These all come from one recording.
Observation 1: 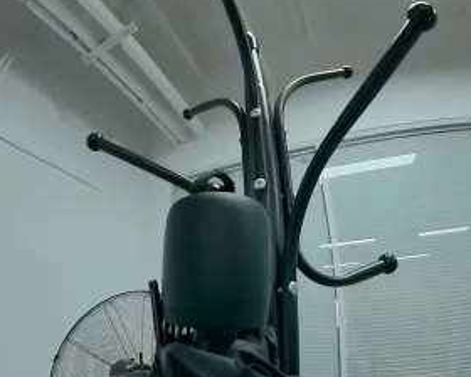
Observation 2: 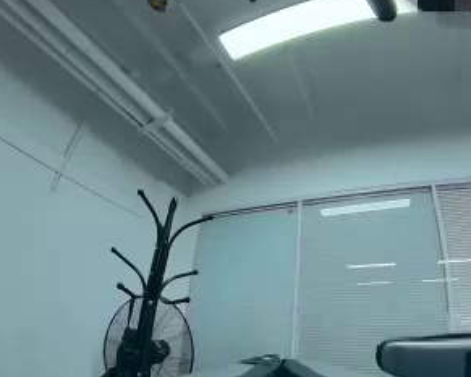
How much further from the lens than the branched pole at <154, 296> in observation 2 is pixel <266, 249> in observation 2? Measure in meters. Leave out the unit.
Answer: 1.25
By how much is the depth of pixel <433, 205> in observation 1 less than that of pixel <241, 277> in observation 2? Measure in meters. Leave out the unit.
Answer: 0.73
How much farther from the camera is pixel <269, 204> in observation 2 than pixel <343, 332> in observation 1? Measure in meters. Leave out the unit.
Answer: 1.12
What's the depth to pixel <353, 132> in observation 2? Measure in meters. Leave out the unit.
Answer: 2.22
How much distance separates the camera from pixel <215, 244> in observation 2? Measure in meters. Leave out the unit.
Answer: 2.34
